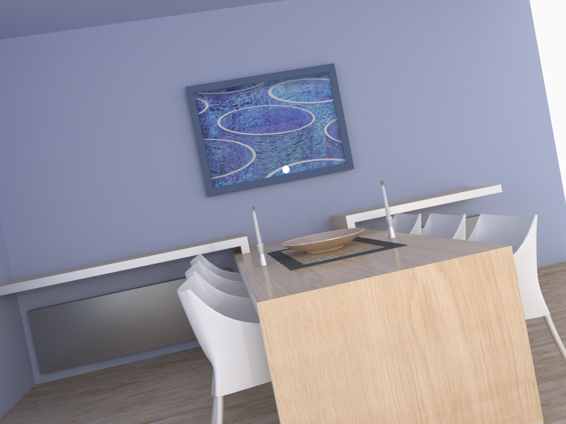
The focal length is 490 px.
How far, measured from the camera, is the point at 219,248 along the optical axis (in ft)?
11.8

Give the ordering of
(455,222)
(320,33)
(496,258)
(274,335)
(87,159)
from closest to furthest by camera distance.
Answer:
(274,335)
(496,258)
(455,222)
(87,159)
(320,33)

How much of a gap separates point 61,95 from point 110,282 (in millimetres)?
1534

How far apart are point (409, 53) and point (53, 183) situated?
3167mm

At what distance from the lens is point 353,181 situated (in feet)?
13.8

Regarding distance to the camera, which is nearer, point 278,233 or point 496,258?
point 496,258

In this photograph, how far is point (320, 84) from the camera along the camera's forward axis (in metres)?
4.10

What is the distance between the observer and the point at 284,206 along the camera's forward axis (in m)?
4.12

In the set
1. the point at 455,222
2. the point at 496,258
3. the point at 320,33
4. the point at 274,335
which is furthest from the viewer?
the point at 320,33

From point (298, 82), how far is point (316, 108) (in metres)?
0.26

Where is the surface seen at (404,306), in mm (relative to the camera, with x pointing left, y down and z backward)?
(-452, 353, -1825)

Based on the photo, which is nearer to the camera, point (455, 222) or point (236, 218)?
point (455, 222)

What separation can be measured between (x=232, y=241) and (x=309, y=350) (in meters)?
1.91

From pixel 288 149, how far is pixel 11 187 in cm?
220

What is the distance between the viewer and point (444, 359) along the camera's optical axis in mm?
1848

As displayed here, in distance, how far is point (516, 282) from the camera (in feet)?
6.19

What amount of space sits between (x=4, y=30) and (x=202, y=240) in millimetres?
2168

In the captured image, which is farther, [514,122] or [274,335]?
[514,122]

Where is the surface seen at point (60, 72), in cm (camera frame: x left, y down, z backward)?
(176, -110, -387)

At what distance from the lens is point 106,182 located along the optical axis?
12.9 feet

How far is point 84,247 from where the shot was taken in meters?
3.90

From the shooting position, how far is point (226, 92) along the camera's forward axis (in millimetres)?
3987

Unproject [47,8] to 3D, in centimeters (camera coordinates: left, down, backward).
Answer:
(165, -144, -345)
